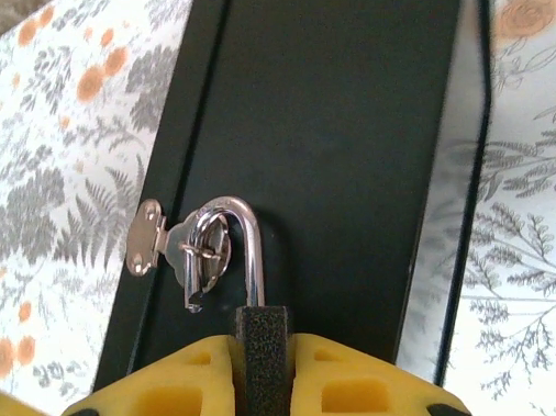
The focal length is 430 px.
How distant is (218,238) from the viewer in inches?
4.55

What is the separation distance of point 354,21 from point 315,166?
0.039 m

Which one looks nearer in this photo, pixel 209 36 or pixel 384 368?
pixel 384 368

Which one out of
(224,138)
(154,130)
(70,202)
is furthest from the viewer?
(70,202)

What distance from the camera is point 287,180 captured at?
113 millimetres

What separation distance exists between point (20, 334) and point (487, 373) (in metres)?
0.428

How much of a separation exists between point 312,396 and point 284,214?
0.172 ft

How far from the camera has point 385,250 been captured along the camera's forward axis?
3.90 inches

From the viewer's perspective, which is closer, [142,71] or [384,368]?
[384,368]

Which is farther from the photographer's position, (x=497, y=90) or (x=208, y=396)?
(x=497, y=90)

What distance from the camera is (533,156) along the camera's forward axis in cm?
24.6

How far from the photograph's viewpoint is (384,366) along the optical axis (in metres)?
0.077

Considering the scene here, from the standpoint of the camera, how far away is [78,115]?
453 millimetres

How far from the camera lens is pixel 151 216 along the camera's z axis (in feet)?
0.425

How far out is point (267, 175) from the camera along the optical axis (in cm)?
11.6

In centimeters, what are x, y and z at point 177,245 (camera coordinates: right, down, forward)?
(-2.9, 1.1, 12.1)

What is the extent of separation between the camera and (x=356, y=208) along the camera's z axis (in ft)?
0.341

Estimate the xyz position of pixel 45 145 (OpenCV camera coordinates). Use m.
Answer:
(-0.266, -0.072, 0.473)

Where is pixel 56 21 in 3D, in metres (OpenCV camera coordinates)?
(-0.277, -0.233, 0.511)

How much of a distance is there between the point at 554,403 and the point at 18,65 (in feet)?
2.104

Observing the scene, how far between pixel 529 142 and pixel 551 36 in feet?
0.212

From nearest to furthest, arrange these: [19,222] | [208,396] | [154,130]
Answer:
[208,396] < [154,130] < [19,222]

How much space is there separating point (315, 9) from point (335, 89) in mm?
25
